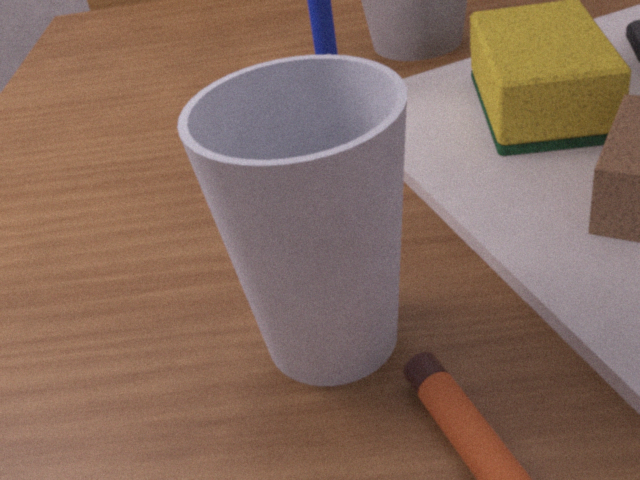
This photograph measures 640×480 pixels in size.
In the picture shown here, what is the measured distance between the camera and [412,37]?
1.605 feet

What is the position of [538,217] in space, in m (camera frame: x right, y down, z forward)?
(0.097, -0.010, 0.336)

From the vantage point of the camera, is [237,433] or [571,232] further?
[571,232]

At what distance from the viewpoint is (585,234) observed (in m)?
0.322

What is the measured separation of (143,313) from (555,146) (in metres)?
0.214

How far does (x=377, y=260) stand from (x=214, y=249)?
0.132 meters

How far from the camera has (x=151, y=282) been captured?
35.0 centimetres

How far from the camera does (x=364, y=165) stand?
8.74 inches

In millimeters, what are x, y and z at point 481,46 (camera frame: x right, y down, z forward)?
(85, -102, 397)

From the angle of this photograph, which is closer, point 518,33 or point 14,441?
point 14,441

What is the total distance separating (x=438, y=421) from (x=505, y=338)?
5.3 centimetres

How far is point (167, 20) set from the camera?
2.069 ft

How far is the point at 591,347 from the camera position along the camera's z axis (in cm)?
27.1

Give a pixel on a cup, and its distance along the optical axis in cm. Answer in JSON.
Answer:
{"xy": [309, 208], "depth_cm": 22.4}

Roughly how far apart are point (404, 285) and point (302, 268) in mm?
93

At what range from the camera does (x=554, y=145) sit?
0.374 m

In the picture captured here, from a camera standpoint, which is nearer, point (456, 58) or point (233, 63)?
point (456, 58)

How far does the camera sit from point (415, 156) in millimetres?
391
